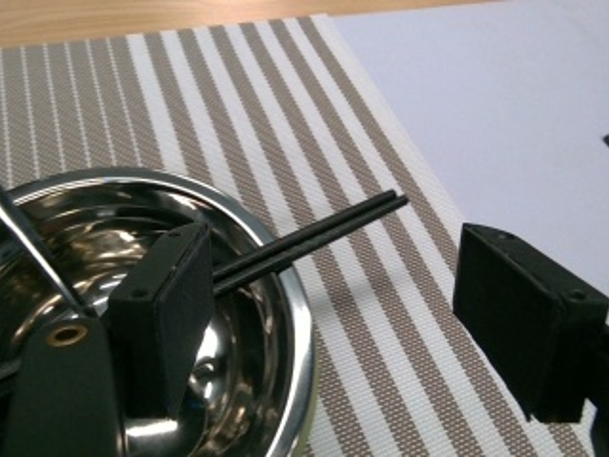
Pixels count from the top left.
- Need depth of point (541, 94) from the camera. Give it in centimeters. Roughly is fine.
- 31 centimeters
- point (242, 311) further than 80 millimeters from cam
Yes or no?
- yes
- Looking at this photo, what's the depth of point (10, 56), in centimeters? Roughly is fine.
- 26 centimeters
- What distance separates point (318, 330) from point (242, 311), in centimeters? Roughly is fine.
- 5 centimeters
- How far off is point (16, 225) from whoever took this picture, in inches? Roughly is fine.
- 6 inches
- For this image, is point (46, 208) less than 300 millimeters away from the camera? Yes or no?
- yes
